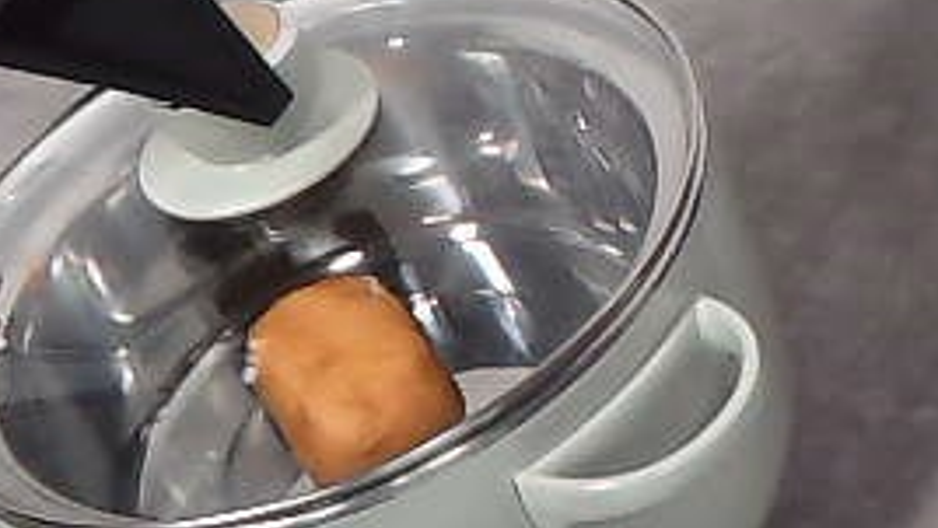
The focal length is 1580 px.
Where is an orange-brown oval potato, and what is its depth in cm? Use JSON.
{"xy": [355, 382], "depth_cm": 46.2}
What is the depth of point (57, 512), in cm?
41.1
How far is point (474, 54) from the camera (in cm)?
51.1
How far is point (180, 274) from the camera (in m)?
0.500
